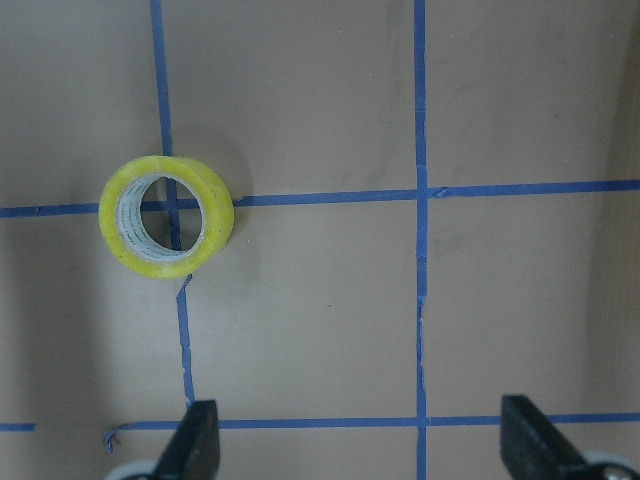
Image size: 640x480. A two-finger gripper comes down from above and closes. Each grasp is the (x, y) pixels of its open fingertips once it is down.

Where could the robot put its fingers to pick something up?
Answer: [[144, 148], [161, 190]]

